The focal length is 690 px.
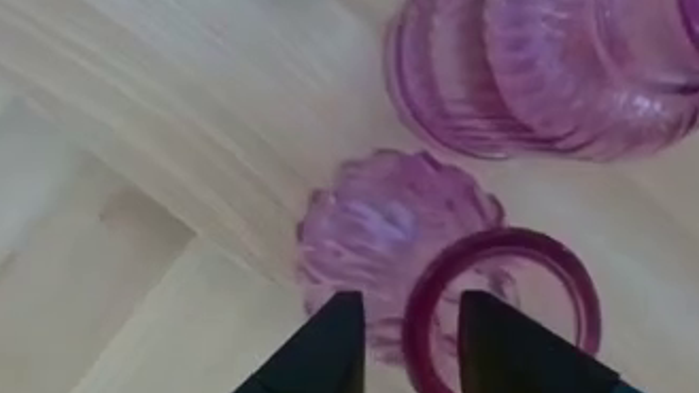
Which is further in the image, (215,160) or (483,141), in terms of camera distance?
(215,160)

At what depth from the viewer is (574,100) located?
0.138 m

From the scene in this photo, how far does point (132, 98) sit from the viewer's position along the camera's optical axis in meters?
0.213

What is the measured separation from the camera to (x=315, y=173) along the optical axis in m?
0.226

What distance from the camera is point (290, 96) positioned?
222 mm

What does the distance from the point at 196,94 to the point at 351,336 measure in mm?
148

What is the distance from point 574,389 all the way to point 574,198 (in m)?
0.181

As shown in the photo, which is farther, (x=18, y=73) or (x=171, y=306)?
(x=171, y=306)

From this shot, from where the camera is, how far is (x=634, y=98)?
0.133 meters

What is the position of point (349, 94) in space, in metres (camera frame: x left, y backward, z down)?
(0.000, -0.226, -0.033)

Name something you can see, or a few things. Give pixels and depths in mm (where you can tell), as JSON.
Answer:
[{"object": "larger ribbed pink vase", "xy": [591, 22], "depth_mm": 126}, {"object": "small pink vase", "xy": [389, 241]}]

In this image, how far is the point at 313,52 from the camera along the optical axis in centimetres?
22.2

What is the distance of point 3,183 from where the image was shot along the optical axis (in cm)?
24.9

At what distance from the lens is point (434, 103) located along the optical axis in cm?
18.7

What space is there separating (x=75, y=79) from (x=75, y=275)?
0.083 metres

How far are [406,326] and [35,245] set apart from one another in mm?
183

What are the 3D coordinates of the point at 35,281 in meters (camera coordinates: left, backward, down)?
(0.117, -0.254, 0.032)
